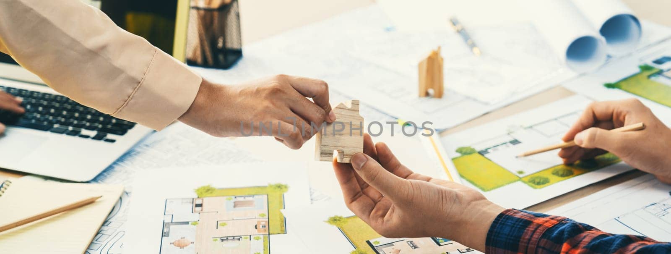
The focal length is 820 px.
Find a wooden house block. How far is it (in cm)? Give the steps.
Pixel: (342, 134)
Edges: (327, 161), (358, 100)
Size in pixels = sqrt((358 - 327)^2 + (161 - 100)^2) = 68 px
Real size ≈ 7.3 cm
Depth = focal length * real size / size in pixels = 820 * 7.3 / 68 = 88.0 cm
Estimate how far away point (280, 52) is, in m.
1.296
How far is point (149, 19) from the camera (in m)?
1.102
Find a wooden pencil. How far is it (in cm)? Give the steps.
Pixel: (572, 142)
Edges: (516, 156), (644, 125)
Size in pixels = sqrt((644 - 516)^2 + (156 - 125)^2) = 132 px
Real size ≈ 15.2 cm
Depth = focal length * real size / size in pixels = 820 * 15.2 / 132 = 94.4 cm
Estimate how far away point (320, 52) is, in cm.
128.7
